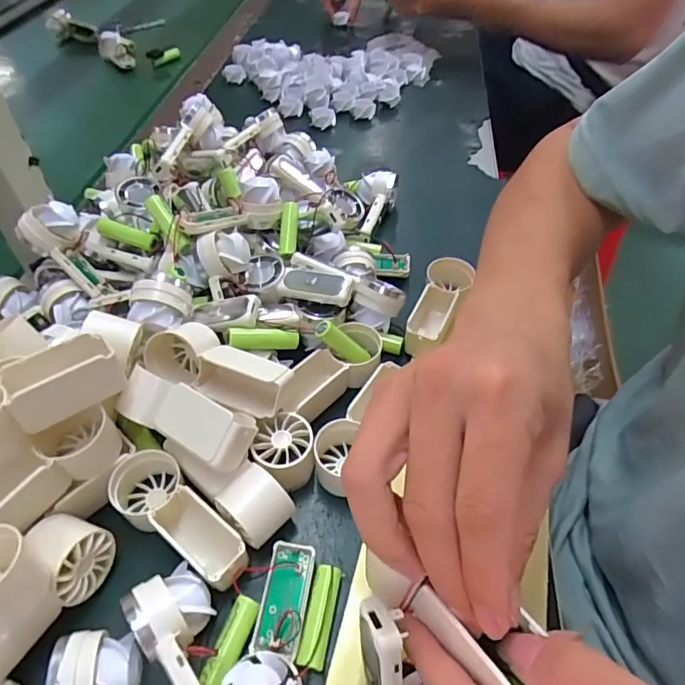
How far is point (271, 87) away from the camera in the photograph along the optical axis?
0.665 metres

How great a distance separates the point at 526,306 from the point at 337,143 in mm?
417

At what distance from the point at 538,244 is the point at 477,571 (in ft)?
0.620

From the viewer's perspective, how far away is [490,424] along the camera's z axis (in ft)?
0.561

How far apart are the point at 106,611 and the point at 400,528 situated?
19.4 cm

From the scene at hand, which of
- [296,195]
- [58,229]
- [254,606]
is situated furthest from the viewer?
[296,195]

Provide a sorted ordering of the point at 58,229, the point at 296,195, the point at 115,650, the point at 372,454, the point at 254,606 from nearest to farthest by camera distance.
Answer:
the point at 372,454 → the point at 115,650 → the point at 254,606 → the point at 58,229 → the point at 296,195

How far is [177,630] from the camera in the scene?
243 mm

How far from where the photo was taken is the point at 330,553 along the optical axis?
29.7 centimetres

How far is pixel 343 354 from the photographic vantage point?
364 millimetres

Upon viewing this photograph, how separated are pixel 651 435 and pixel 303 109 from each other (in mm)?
543

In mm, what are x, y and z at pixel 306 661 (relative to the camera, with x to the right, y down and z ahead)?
(-18, 163, 253)

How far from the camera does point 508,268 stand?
279mm

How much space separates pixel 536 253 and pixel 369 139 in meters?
0.388

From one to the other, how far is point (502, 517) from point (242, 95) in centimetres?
73.5

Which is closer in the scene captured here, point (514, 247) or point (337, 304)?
point (514, 247)

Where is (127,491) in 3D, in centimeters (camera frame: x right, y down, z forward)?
(-13.8, 9.5, 31.8)

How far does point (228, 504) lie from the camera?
28.0 centimetres

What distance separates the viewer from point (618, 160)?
0.996 feet

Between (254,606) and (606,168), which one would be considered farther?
(606,168)

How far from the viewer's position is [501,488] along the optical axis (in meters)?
0.168

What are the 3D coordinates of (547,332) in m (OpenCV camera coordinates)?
(0.093, -0.005, 0.226)

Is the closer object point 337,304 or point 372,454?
point 372,454
